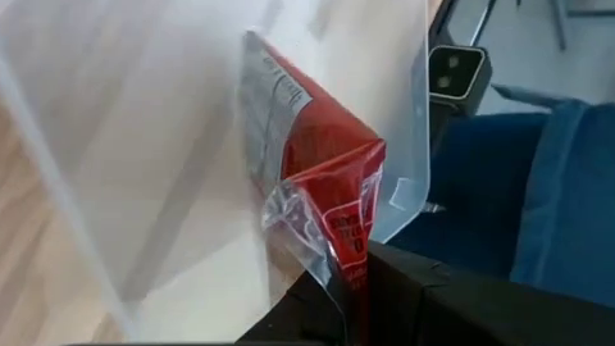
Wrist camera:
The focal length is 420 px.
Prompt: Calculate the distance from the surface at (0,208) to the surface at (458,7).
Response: 39.9 cm

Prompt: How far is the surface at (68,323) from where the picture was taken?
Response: 19.4 cm

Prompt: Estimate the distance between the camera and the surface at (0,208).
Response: 16.4 cm

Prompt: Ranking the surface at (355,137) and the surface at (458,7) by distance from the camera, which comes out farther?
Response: the surface at (458,7)

